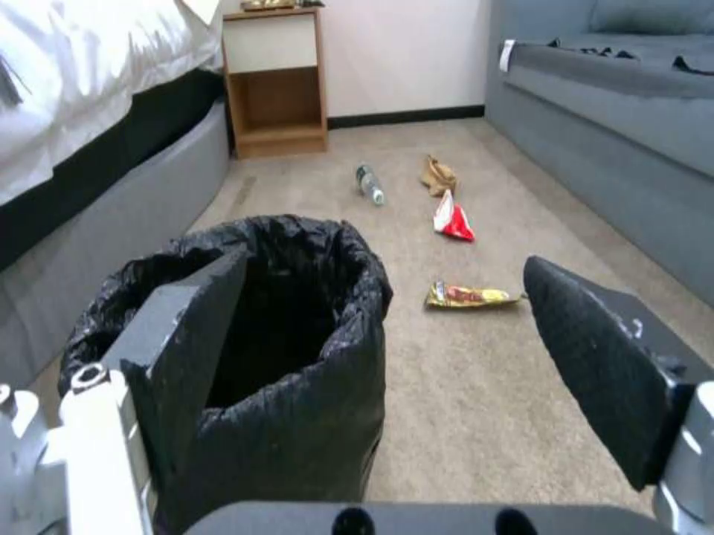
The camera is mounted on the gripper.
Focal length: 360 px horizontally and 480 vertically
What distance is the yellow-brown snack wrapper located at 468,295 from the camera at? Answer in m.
The yellow-brown snack wrapper located at 468,295 sits about 0.776 m away.
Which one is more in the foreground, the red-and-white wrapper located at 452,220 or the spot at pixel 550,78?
The red-and-white wrapper located at 452,220 is closer to the camera.
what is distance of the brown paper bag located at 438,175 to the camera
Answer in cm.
The depth is 120.0 cm.
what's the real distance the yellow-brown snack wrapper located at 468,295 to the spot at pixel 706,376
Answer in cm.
71.7 cm or so.
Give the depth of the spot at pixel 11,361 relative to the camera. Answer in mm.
622 mm, roughly.
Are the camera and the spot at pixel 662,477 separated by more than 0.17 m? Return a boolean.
False
